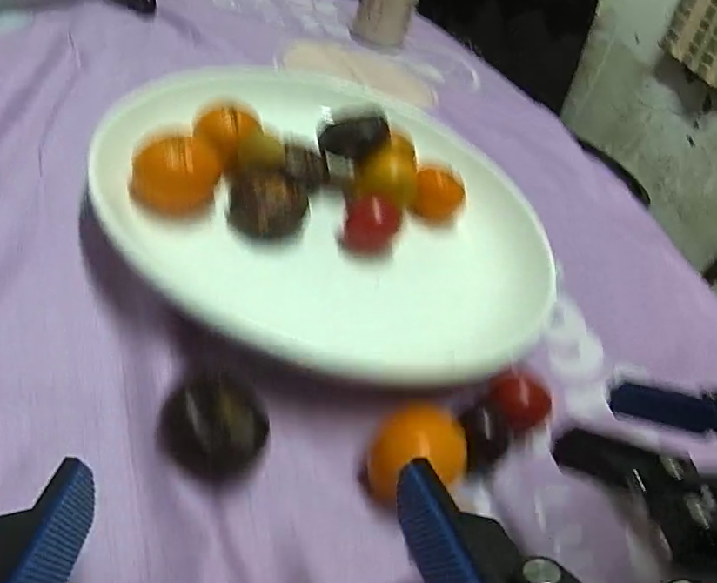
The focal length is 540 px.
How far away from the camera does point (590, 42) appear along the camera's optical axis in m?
1.532

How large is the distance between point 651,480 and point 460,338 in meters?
0.129

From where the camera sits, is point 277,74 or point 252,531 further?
point 277,74

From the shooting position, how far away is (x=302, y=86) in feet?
1.174

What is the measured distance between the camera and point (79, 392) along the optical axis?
0.574 feet

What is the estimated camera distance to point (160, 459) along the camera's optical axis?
16.9cm

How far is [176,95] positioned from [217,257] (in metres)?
0.126

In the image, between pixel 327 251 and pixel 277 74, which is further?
pixel 277 74

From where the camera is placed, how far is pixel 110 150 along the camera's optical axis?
0.783 ft

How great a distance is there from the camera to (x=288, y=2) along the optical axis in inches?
24.82

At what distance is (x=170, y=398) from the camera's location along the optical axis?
0.531 feet

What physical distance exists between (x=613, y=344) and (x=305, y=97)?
0.262m

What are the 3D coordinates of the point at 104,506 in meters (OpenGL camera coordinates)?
(-0.080, -0.071, -0.149)

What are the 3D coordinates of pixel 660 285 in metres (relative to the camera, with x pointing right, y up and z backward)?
(0.253, 0.008, -0.392)

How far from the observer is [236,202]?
253 millimetres

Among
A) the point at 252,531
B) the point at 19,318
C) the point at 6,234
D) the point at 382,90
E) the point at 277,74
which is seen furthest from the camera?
the point at 382,90

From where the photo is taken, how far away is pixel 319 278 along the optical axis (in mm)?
258

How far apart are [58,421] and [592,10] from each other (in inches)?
69.61

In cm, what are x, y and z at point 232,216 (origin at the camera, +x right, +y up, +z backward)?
(-6.1, 3.7, -25.5)

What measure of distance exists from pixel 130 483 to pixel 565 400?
0.707ft

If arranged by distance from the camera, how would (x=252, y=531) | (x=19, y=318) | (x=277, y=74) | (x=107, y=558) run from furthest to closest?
(x=277, y=74)
(x=19, y=318)
(x=252, y=531)
(x=107, y=558)

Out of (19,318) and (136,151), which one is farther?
(136,151)

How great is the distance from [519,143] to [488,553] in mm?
460
